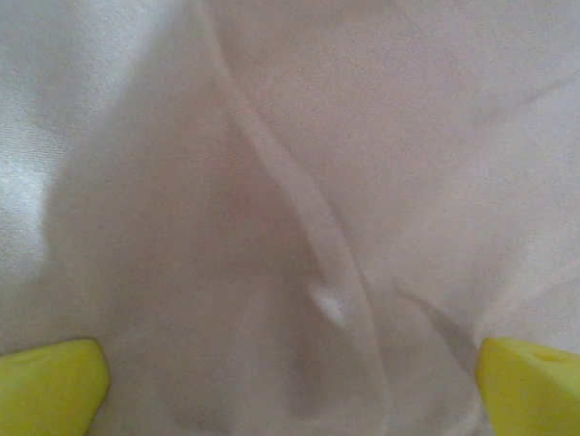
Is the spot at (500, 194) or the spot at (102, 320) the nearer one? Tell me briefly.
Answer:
The closer one is the spot at (102, 320).
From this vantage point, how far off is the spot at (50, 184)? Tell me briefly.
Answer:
That's 83 mm.
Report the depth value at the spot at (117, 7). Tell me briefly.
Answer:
Around 83 mm.
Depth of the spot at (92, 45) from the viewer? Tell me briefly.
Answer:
Roughly 83 mm from the viewpoint.
